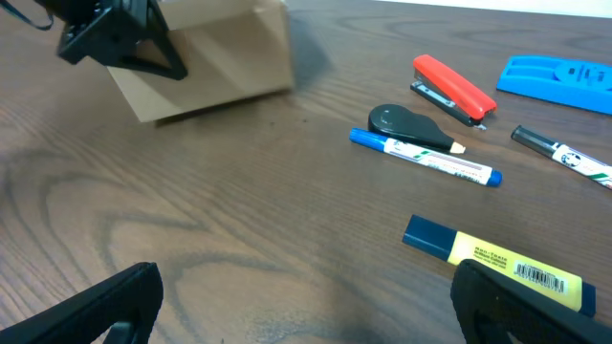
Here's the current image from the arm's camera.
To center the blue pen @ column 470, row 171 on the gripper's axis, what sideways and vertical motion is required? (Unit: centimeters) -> The sideways and vertical offset from the gripper's axis to the blue pen @ column 470, row 171 is 14.3 cm to the right and 4.0 cm down.
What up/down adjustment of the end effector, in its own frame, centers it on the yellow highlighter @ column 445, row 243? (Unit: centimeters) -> In the end effector's frame, the vertical correction needed to align with the yellow highlighter @ column 445, row 243 is 6.7 cm down.
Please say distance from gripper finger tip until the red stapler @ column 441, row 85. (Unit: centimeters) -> I'd put it at 30.0 cm.
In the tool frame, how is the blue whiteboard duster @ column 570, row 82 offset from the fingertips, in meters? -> Go 0.268 m to the right, 0.023 m up and 0.249 m forward.
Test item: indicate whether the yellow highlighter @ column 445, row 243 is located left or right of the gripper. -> right
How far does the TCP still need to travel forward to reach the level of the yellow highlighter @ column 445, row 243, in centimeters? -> Close to 10.7 cm.
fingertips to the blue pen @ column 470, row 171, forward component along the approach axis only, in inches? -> About 6.7 in, forward only.
